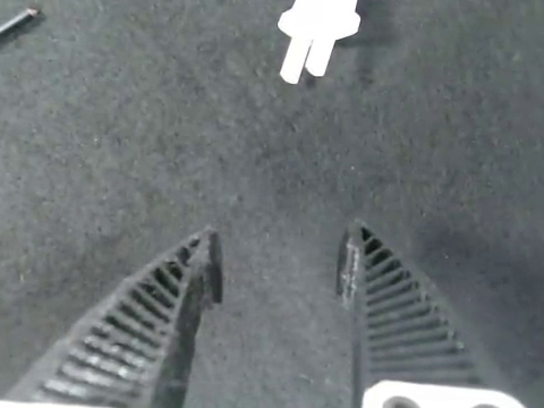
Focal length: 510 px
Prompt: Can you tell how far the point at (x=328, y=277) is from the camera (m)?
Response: 0.150

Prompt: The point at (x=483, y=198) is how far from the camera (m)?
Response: 0.144

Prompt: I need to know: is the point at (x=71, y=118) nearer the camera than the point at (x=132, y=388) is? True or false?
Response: false

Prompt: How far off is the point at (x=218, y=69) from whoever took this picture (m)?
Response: 0.155

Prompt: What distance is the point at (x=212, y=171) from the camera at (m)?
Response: 0.155

